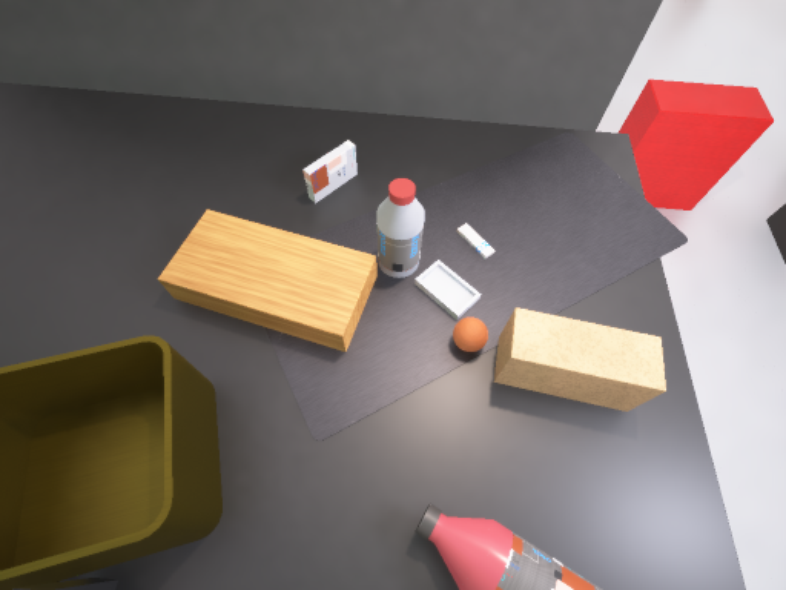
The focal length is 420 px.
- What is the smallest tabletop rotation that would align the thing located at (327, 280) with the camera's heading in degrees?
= 74
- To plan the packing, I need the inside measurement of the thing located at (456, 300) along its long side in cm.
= 6.8
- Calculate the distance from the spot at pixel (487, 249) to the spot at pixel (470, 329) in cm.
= 15.3
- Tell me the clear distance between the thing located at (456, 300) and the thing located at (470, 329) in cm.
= 1.2
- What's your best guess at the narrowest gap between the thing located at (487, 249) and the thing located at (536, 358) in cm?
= 12.1
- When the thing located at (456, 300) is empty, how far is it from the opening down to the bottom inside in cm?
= 0.8
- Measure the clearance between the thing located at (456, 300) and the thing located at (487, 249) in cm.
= 5.6
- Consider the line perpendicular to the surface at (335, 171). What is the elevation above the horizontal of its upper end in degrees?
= 0
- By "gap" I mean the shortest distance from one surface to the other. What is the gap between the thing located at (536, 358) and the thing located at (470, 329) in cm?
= 1.7
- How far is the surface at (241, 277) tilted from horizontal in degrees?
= 0
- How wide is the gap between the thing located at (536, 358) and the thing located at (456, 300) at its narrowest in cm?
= 5.4
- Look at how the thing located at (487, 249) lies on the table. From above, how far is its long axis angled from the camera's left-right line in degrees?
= 54
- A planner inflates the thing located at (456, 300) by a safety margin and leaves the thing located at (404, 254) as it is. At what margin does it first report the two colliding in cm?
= 1.4
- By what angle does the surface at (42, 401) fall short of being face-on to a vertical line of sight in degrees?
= 90
